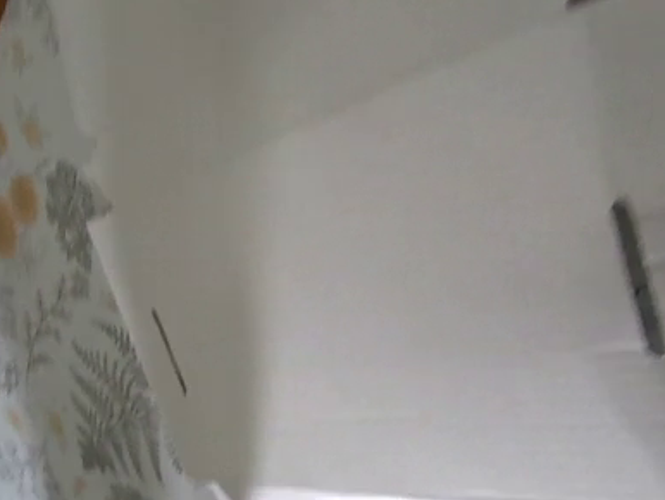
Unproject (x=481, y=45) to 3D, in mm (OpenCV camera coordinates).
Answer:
(36, -49, 169)

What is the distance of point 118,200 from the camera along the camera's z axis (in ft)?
0.917

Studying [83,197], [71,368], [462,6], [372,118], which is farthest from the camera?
[71,368]

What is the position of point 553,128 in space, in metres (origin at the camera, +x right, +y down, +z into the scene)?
(0.053, -0.029, 0.163)

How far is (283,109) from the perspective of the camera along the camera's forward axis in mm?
212

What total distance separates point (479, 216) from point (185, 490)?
0.253 metres

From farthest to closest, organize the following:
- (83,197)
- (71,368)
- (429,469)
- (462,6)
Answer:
(71,368) > (83,197) > (429,469) > (462,6)

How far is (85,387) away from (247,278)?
0.682ft

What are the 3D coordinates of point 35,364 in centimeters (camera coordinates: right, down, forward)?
(-19.3, 7.4, 42.8)

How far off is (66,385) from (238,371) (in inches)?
7.92

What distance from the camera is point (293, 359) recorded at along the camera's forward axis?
237 millimetres

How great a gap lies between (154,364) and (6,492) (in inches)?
11.89

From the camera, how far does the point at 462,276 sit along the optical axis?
7.33 inches

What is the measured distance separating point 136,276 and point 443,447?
0.149 metres

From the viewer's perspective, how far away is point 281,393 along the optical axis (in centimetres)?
24.7

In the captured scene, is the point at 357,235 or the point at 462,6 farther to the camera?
the point at 357,235

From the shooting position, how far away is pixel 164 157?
253mm

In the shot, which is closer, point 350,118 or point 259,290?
point 350,118

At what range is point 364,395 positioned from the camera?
0.221 meters

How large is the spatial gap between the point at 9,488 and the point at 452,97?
0.479 meters

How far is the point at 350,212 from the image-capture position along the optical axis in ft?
0.670

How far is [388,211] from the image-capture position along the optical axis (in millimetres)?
196

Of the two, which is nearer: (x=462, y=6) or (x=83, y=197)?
(x=462, y=6)
